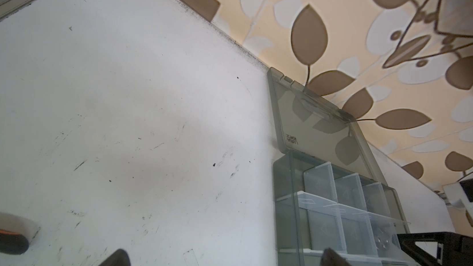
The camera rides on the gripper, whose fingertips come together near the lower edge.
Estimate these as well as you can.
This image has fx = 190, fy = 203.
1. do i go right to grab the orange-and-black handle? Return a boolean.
false
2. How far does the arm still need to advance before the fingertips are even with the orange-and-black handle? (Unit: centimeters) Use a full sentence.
Depth-wise, along the approach, the orange-and-black handle lies in front of the fingers by 3.7 cm.
